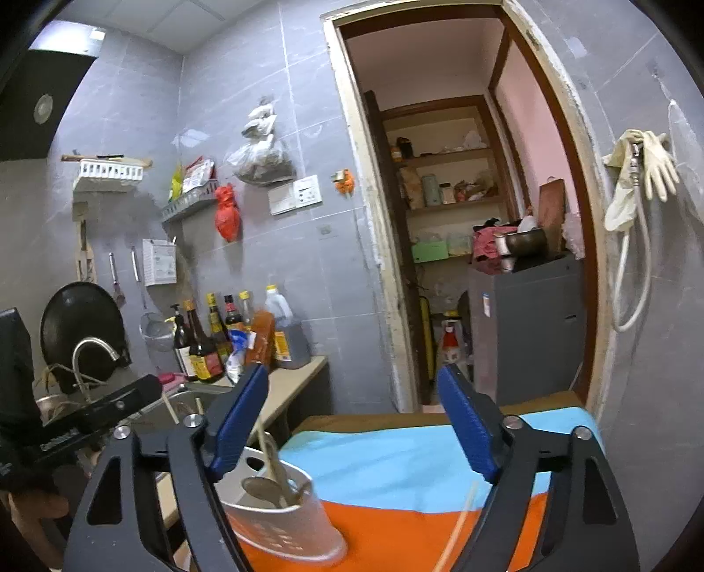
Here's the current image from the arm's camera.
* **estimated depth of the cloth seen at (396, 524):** 9.0 in
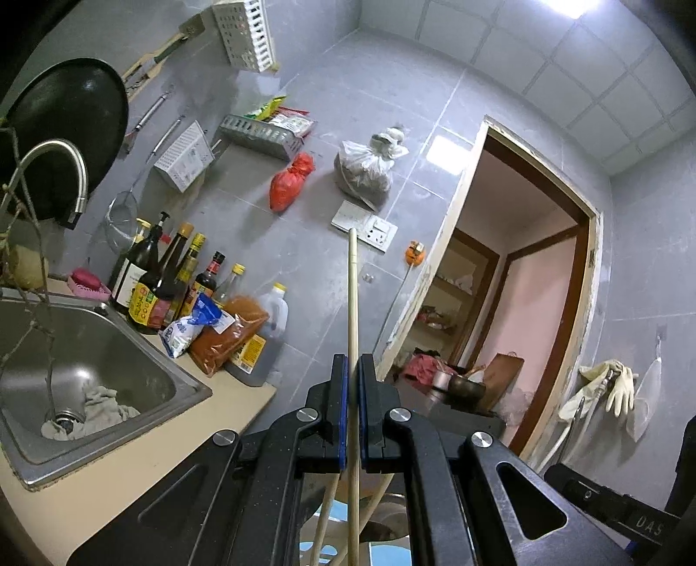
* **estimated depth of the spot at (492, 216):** 77.7 in
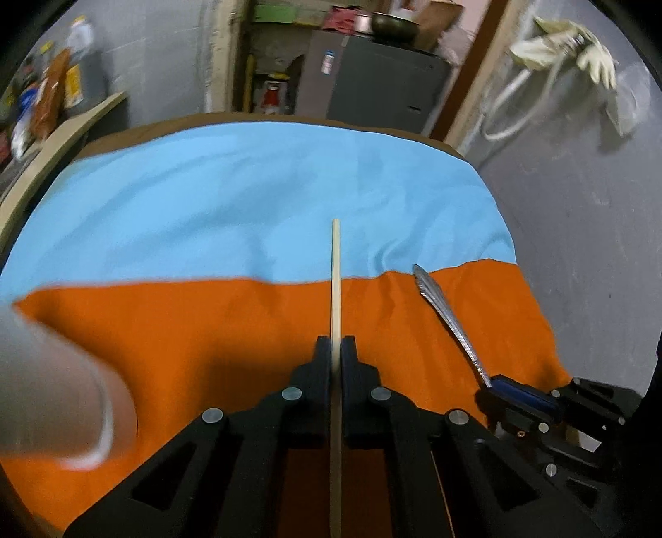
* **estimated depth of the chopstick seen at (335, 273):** 5.7 in
